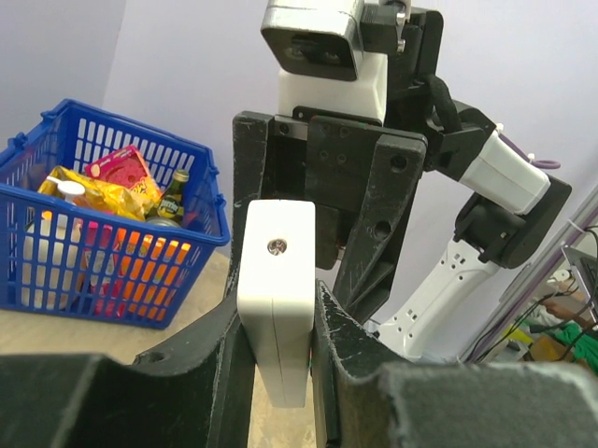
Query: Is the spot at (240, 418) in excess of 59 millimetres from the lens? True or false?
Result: True
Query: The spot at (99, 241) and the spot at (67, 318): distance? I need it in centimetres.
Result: 15.5 centimetres
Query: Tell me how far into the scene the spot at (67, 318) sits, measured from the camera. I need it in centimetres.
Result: 52.1 centimetres
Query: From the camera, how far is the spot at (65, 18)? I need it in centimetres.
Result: 65.9 centimetres
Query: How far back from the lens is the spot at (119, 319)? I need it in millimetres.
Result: 544 millimetres
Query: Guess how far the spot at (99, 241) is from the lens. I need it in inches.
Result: 18.0 inches
